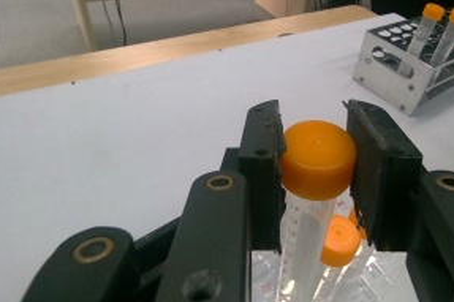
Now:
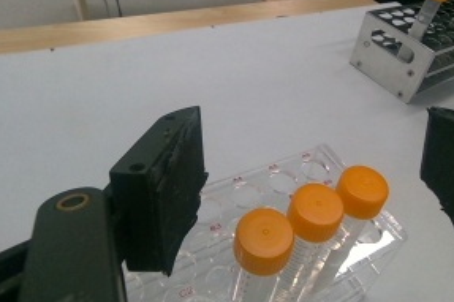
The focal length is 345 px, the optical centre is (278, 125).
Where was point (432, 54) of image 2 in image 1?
[430, 70]
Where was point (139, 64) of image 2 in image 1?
[155, 92]
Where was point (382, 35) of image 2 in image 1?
[382, 51]
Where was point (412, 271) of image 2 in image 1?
hidden
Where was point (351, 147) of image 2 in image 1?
hidden
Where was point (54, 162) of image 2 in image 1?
[87, 192]
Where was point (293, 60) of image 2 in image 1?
[299, 79]
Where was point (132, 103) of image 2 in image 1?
[152, 131]
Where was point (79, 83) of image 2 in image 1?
[102, 114]
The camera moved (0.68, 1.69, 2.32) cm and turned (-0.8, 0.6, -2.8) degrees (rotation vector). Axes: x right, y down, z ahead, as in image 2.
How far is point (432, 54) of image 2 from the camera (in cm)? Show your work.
Match in image 1: (430, 70)
Lens distortion: small
Without the rotation = (430, 70) rotated by (0.8, -0.6, 2.8) degrees = (429, 73)
Disparity in y = 73 − 54 = 19 px
Pixels from centre = 73 − 125 = -52 px
Depth = (focal length × move down − pixels from centre × move ahead) / disparity = (345 × 1.69 − (-52) × 2.32) / 19 = (583.05 − (-120.64)) / 19 = 703.69 / 19 = 37.0 cm
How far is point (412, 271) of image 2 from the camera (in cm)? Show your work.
Match in image 1: hidden, so can't triangulate
Estimated depth ≈ 25.0 cm
